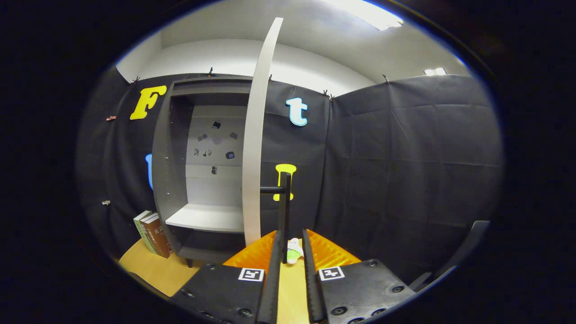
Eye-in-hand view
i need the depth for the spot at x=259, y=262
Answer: Around 8.3 cm.
